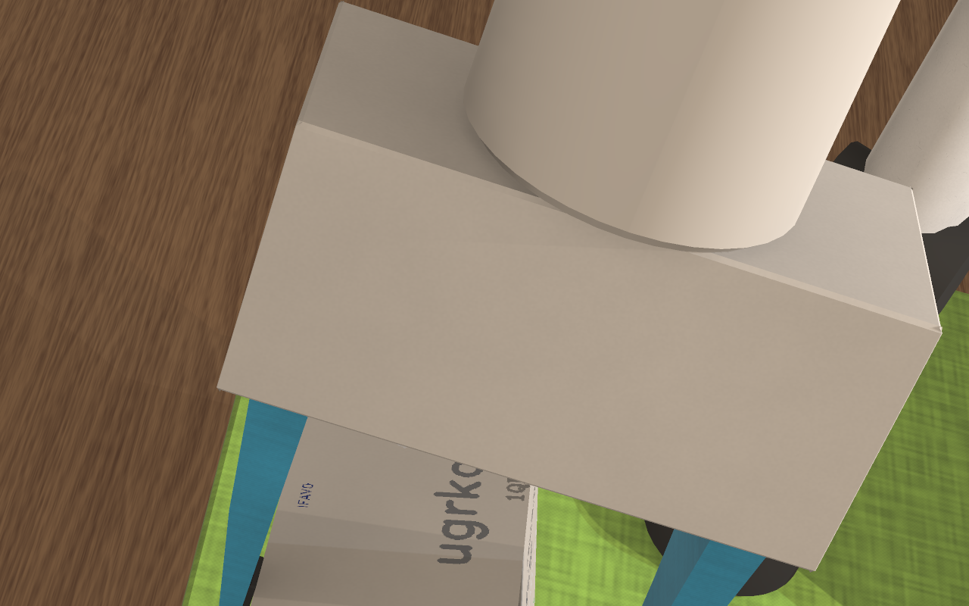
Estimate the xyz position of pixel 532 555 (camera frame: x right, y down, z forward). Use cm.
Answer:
(1.2, 6.6, 52.7)

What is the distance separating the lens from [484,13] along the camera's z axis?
272.1cm

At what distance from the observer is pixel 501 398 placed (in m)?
0.39

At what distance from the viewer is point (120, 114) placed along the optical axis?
93.68 inches

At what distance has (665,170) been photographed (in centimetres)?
35.5

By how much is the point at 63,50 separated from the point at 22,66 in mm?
62

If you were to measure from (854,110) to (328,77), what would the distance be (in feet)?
8.16

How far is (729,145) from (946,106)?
1.296 ft

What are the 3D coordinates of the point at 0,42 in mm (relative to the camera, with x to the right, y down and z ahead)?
(-575, -310, 2411)

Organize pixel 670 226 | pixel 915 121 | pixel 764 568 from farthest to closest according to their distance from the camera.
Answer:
pixel 764 568, pixel 915 121, pixel 670 226

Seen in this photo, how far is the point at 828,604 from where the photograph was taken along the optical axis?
0.89 m

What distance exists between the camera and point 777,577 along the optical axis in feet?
2.86

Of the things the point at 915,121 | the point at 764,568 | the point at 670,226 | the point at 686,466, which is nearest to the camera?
the point at 670,226

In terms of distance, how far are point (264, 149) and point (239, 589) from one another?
198.4cm

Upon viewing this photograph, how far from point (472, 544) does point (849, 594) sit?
1.531ft

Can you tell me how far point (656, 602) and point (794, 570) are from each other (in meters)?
0.45

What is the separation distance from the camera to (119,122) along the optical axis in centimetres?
236.9

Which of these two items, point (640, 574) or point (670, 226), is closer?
point (670, 226)

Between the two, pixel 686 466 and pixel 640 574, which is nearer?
pixel 686 466

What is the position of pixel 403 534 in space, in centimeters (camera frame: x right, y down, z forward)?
(-1.9, 5.4, 47.0)

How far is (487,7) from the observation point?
8.964 feet

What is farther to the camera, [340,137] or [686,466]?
[686,466]

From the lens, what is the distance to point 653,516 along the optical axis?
0.40m
